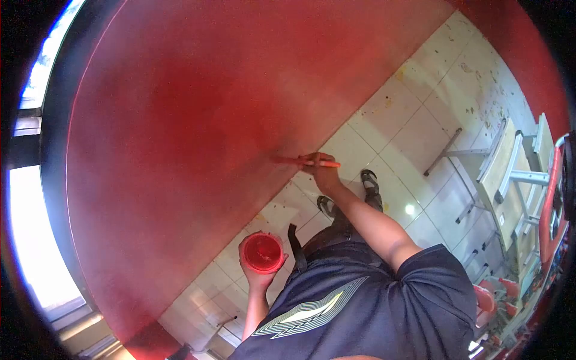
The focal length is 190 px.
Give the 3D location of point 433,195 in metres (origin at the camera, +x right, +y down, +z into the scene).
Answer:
(1.084, 0.133, 1.145)

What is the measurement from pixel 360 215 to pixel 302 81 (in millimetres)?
856

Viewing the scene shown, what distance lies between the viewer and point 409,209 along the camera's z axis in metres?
1.205

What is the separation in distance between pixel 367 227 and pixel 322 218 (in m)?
0.975

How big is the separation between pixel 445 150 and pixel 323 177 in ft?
4.278

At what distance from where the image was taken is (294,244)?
0.521 metres

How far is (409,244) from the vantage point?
1.095ft

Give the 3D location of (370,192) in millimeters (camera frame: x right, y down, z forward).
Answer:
(546, 99, 1253)

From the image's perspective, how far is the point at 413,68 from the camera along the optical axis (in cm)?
110.2

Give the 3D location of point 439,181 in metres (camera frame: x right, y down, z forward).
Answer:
(1.141, 0.023, 1.124)

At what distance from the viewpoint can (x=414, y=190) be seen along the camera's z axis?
1.180 meters

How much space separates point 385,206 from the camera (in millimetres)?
1241

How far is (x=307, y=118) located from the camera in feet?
3.622

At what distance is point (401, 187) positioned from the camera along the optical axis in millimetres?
1207

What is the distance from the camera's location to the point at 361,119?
124.5 cm
